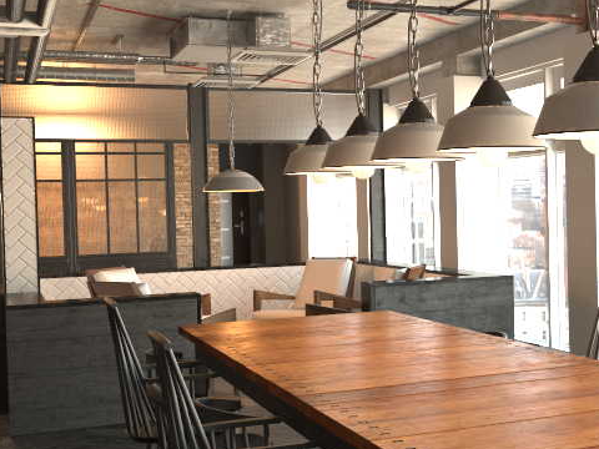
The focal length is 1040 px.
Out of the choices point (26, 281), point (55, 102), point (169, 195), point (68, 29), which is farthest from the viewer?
point (169, 195)

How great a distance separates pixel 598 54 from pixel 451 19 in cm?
710

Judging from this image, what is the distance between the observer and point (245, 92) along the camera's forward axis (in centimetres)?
1175

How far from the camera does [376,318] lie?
5.59m

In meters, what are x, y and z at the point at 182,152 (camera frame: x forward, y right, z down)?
(16.40, -1.65, -1.07)

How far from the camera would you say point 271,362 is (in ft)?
13.7

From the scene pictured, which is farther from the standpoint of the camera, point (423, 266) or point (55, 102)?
point (55, 102)

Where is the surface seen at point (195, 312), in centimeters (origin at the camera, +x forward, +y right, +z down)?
(739, -66, 60)

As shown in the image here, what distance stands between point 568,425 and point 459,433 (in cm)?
29

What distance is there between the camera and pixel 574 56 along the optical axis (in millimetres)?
7744

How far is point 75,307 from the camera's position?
284 inches

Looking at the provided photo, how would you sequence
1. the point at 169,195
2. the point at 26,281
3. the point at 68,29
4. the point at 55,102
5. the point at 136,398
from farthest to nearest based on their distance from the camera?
the point at 169,195
the point at 55,102
the point at 68,29
the point at 26,281
the point at 136,398

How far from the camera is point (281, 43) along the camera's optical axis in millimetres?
9319

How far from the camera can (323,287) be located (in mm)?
10314

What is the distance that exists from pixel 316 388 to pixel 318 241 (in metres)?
12.2

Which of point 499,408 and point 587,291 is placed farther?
point 587,291

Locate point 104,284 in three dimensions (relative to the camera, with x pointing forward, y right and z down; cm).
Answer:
(799, -134, 44)

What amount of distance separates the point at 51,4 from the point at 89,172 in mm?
5499

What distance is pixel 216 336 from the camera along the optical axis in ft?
17.0

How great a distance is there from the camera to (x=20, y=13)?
24.2 ft

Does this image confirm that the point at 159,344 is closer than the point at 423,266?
Yes

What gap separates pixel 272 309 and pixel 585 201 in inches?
138

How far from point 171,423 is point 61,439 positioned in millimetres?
3994
